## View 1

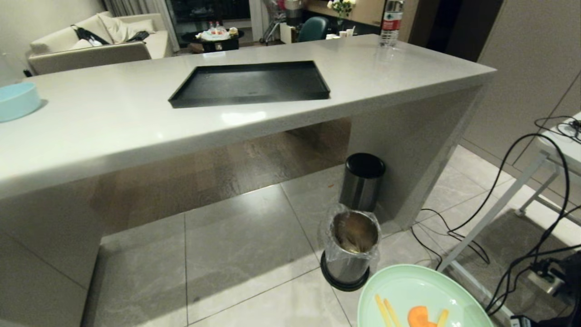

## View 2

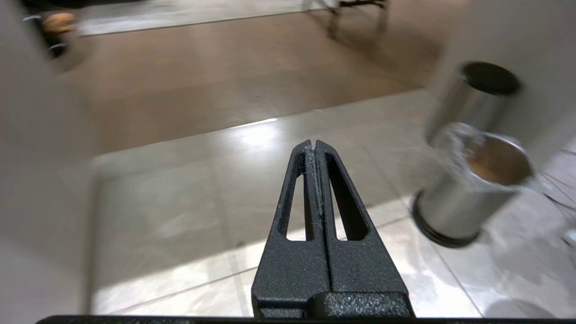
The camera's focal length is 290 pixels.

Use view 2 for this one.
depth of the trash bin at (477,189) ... 28 inches
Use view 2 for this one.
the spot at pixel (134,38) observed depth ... 71 inches
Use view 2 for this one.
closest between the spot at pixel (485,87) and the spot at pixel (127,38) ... the spot at pixel (485,87)
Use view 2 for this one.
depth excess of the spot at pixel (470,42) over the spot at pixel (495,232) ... 9 inches
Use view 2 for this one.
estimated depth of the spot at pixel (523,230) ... 39 inches
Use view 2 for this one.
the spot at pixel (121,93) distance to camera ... 56 inches
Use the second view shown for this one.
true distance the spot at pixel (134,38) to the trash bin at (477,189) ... 78 inches
